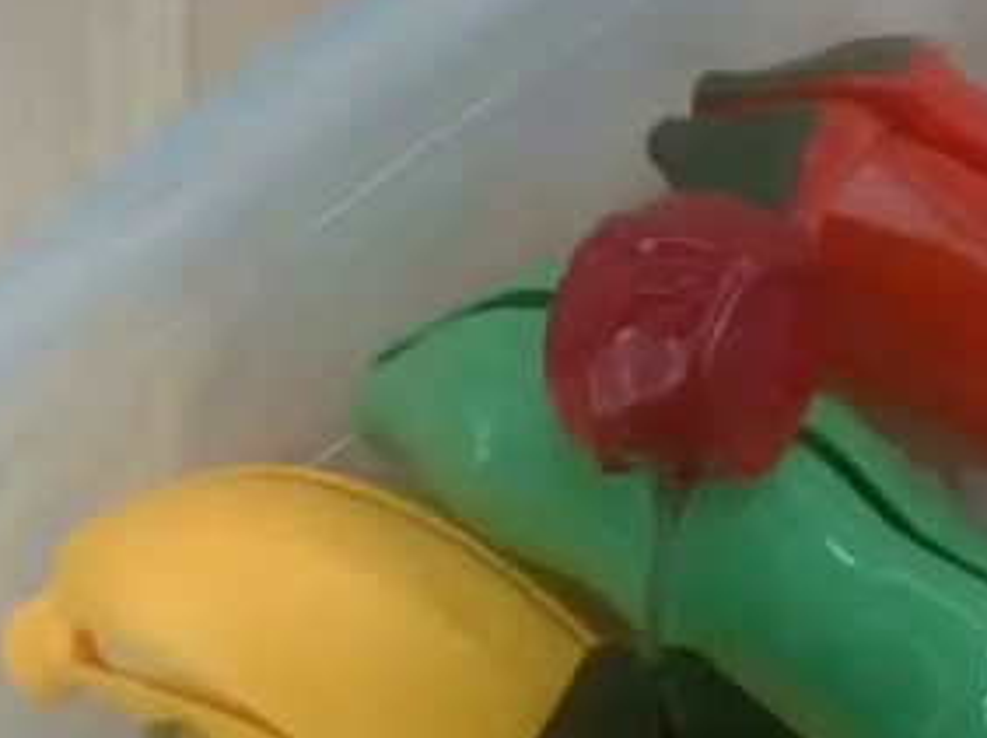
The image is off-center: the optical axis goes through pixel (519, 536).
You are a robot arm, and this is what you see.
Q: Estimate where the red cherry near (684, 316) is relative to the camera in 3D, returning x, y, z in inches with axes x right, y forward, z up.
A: (0.5, 3.6, 0.7)
